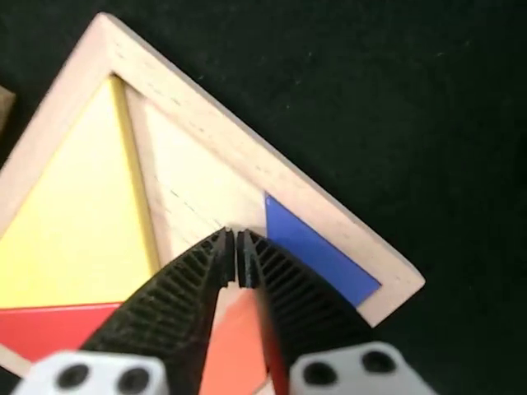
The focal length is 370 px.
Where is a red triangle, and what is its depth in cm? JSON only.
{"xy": [37, 332], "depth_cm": 12.8}
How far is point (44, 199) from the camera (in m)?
0.113
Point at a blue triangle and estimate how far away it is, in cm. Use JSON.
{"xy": [288, 230], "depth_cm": 12.0}
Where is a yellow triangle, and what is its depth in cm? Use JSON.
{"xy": [77, 246], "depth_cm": 11.8}
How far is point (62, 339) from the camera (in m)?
0.129
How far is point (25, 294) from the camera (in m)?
0.124
